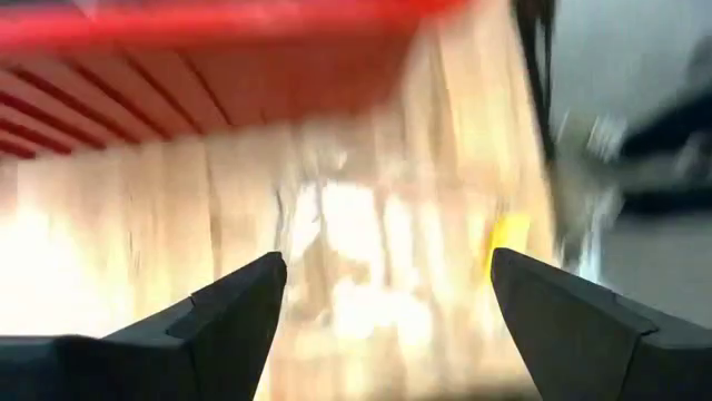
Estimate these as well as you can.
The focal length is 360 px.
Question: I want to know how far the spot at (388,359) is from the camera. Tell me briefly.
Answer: 35.0cm from the camera.

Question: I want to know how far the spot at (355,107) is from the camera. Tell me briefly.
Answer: 33.4cm from the camera.

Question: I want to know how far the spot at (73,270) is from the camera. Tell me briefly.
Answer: 32.7cm from the camera.

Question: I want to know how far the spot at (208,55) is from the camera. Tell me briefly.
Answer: 19.7cm from the camera.

